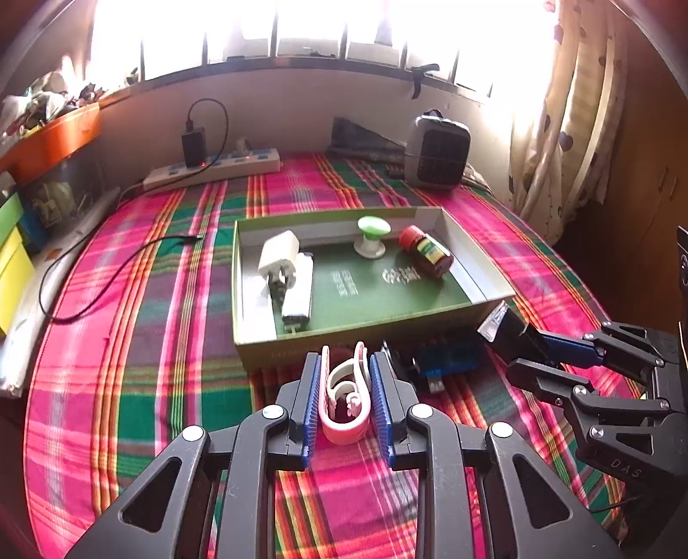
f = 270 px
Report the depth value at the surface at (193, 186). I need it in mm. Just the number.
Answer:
381
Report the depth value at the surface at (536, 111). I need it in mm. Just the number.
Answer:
397
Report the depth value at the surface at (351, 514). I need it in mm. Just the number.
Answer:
116
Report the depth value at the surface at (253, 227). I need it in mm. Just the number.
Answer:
255
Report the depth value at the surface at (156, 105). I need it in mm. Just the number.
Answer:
330
